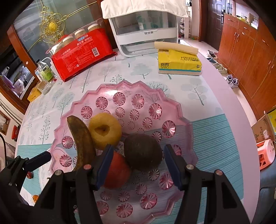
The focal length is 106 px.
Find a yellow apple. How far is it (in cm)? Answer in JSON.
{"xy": [105, 131], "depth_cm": 17.7}
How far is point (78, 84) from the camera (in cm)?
36.6
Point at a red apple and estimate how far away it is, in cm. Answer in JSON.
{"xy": [117, 172], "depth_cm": 13.3}
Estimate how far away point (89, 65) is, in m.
0.424
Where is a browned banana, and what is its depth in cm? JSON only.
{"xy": [83, 143], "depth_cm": 14.3}
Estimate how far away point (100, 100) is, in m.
0.225
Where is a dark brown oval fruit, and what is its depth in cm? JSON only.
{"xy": [143, 151], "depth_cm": 13.9}
